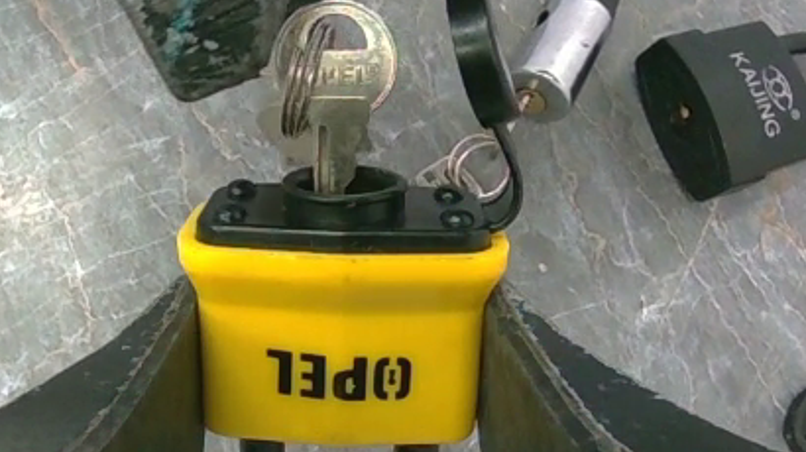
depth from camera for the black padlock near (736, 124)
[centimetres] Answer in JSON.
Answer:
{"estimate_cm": 28}
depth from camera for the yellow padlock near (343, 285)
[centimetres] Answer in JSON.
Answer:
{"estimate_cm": 12}
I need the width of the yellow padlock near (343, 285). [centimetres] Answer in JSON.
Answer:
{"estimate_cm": 4}
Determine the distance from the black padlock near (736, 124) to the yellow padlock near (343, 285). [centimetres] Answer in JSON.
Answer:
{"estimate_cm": 21}
